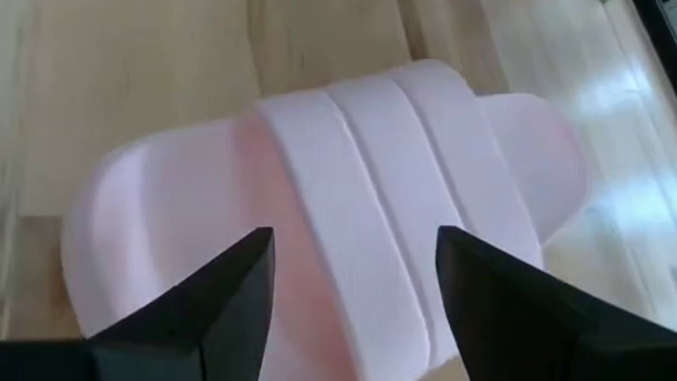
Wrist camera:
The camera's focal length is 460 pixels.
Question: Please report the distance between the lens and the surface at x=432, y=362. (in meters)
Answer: Approximately 0.135 meters.

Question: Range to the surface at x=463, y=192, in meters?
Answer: Approximately 0.143 meters.

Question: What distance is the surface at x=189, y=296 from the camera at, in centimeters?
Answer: Approximately 7.0 centimeters.

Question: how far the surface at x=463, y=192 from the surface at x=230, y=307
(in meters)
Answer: Approximately 0.093 meters.

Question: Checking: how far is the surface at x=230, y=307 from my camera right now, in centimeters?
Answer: Approximately 7.0 centimeters.

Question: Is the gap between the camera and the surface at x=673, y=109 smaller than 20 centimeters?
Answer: No.

